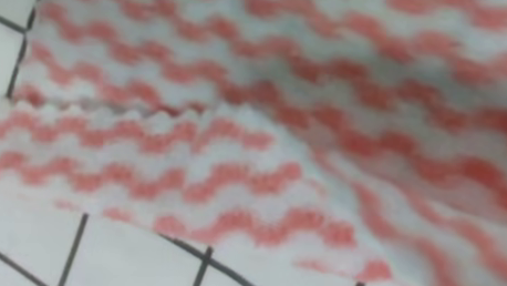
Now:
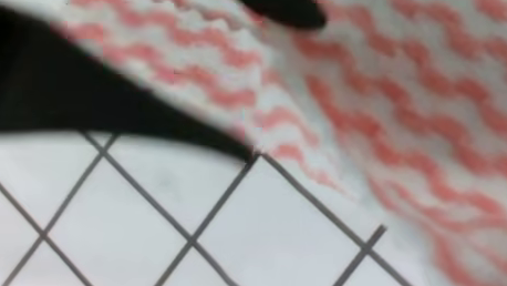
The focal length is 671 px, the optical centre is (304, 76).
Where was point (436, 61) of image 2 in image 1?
[353, 121]
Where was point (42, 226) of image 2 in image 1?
out of view
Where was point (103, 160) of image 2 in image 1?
out of view
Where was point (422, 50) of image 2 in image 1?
[335, 113]
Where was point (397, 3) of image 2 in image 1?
[298, 70]
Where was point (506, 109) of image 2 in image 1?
[436, 155]
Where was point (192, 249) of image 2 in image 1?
out of view
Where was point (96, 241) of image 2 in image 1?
out of view
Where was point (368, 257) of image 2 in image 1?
out of view
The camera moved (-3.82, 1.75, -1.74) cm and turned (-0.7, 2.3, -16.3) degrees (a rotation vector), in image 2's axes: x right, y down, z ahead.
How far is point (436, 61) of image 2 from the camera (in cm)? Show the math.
Same point in image 1: (353, 121)
Lens distortion: small
Without the rotation = (353, 121) rotated by (0.7, -2.3, 16.3) degrees = (313, 121)
Parallax in x = 313 - 436 = -123 px
Pixels from centre = 313 - 304 = 9 px
Depth = (focal length * move right - pixels from centre * move ahead) / parallax = (671 * (-3.82) - 9 * (-1.74)) / (-123) = (-2563.22 - (-15.66)) / (-123) = -2547.56 / (-123) = 20.7 cm
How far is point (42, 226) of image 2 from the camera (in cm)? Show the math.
Same point in image 1: out of view, so can't triangulate
Estimated depth ≈ 25.5 cm
